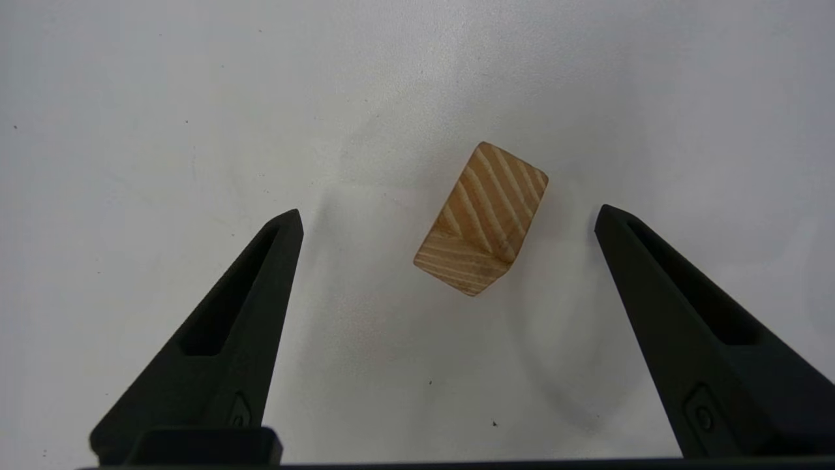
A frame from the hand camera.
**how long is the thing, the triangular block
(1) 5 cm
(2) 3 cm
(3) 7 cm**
1

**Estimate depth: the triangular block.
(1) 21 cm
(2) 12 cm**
2

